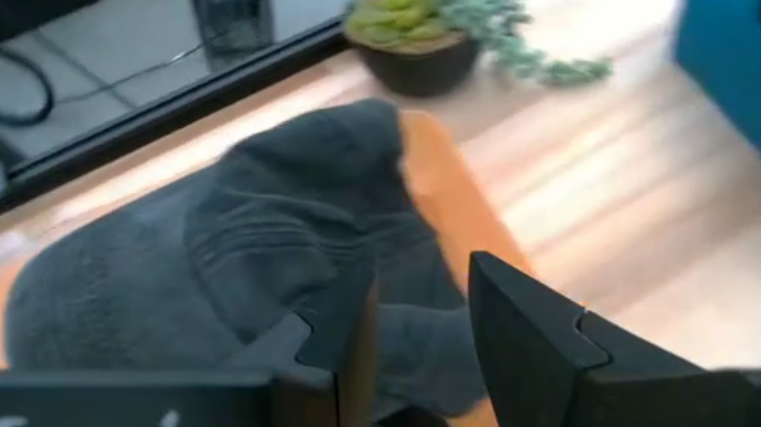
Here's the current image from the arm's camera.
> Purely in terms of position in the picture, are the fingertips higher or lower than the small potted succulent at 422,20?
lower
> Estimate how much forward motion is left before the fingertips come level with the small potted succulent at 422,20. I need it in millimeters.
about 224 millimeters
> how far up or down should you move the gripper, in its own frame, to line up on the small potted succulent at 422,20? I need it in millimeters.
up 52 millimeters
